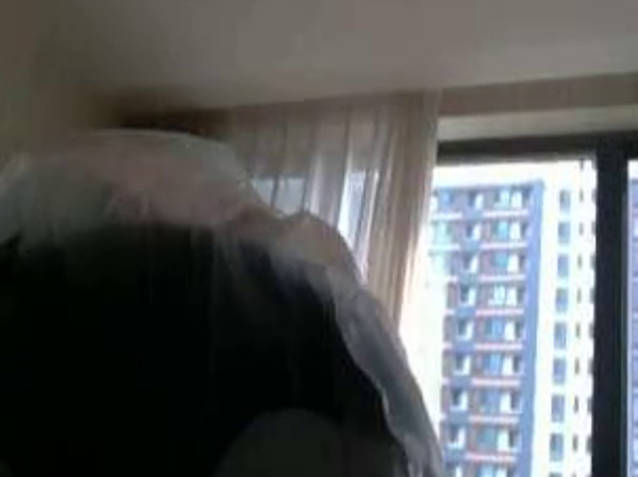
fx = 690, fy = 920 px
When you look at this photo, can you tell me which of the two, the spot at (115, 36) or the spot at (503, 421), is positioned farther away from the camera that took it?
the spot at (115, 36)
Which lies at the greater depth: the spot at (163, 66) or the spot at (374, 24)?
the spot at (163, 66)
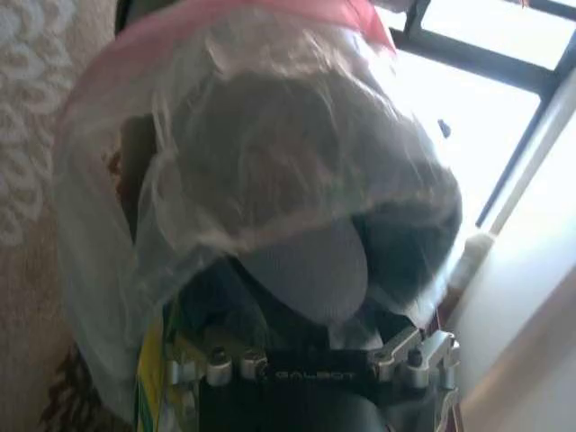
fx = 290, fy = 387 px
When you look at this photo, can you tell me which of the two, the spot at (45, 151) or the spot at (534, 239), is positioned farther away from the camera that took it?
the spot at (534, 239)
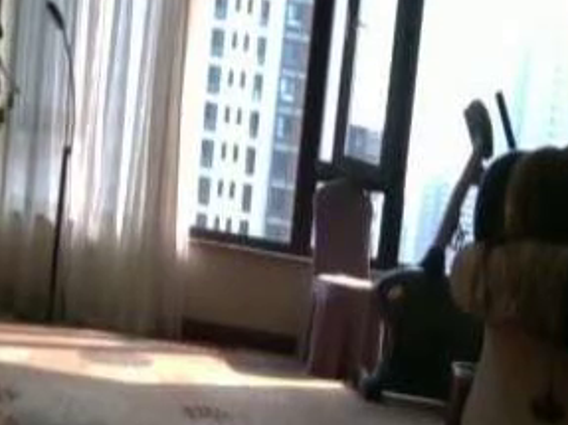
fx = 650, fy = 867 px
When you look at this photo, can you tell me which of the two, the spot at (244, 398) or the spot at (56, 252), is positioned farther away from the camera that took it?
the spot at (56, 252)
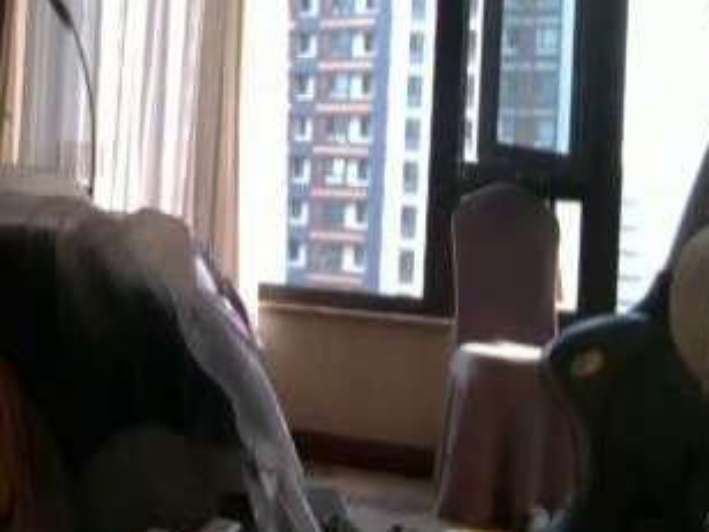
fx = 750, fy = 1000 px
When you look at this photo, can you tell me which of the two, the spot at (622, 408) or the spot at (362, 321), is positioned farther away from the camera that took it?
the spot at (362, 321)
